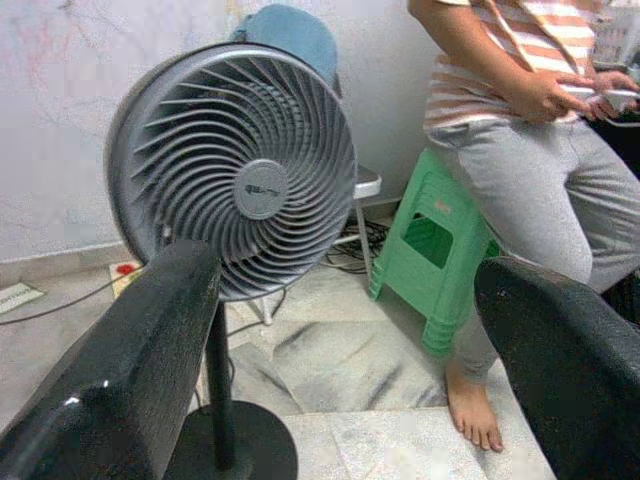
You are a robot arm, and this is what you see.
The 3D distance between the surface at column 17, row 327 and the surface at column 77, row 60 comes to 0.69 m.
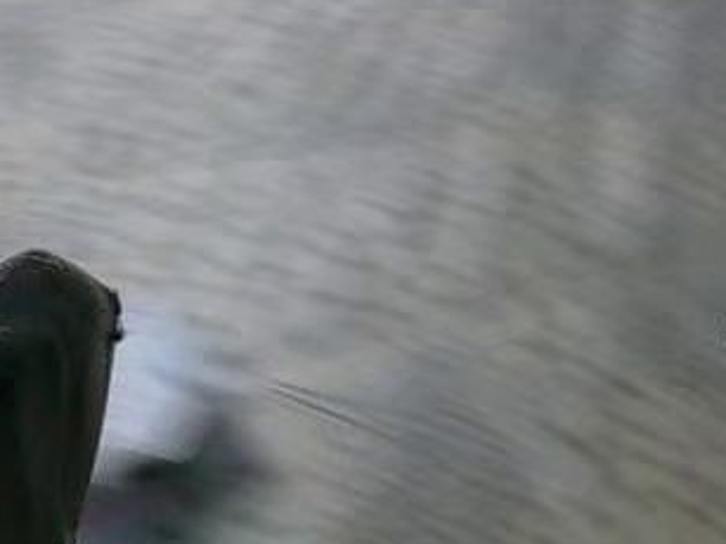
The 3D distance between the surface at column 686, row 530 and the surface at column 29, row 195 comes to 0.24 m.
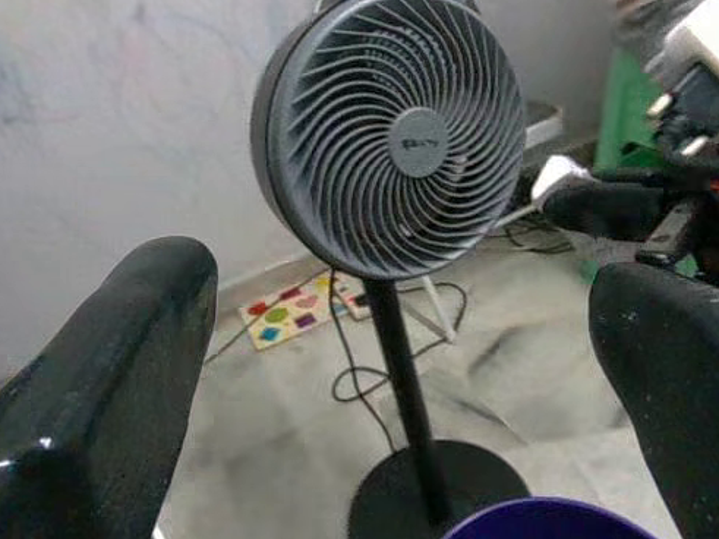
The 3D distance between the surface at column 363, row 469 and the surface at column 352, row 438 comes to 0.07 m.
